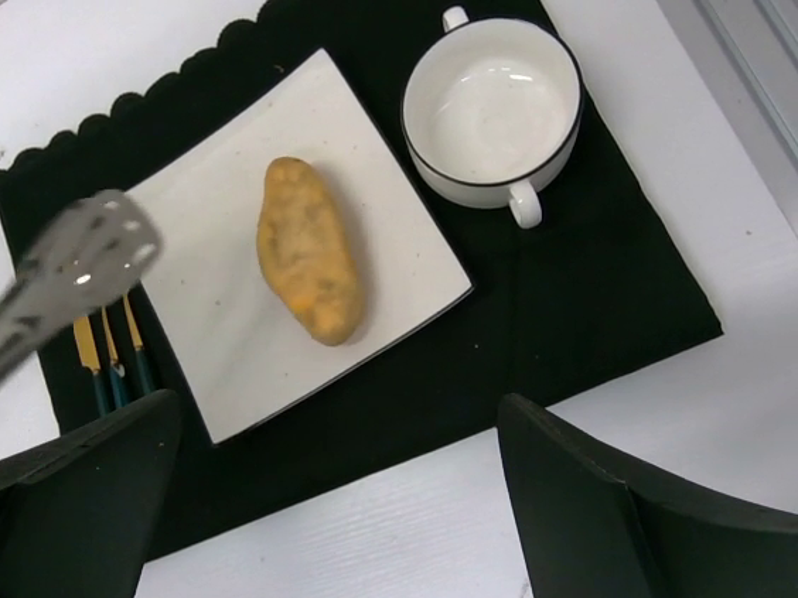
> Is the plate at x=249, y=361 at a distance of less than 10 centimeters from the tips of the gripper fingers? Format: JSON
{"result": false}
